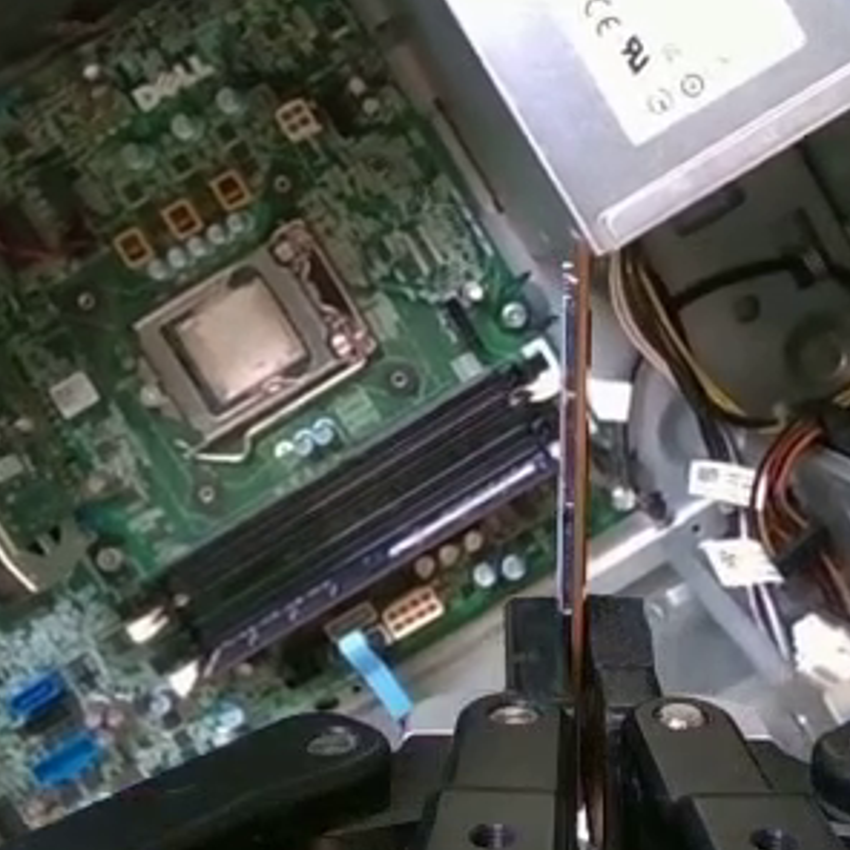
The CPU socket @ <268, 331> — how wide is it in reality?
Approximately 7 centimeters.
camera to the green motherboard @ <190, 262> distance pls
37 centimeters, roughly.
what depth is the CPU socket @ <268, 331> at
37 centimeters or so.
